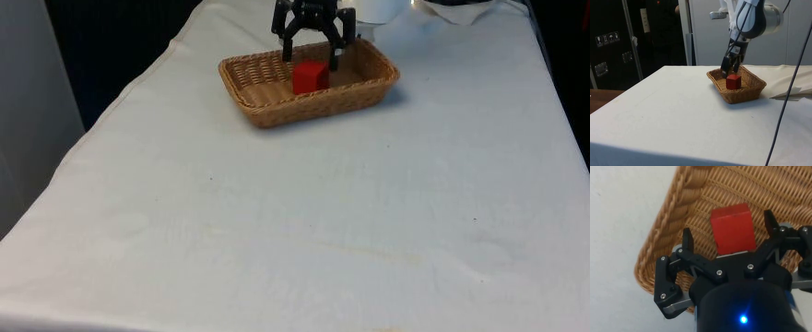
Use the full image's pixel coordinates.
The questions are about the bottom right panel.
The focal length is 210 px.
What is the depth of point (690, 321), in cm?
40.9
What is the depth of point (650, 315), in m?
0.412
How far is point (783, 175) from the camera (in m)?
0.280
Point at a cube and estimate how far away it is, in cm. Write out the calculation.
Position in the image: (733, 228)
Opposite edges: (713, 233), (753, 225)
Size in the image = sqrt((753 - 713)^2 + (233 - 225)^2) = 41 px
True size ≈ 4.9 cm
Distance from the camera = focal length * true size / size in the image = 210 * 4.9 / 41 = 25.1 cm
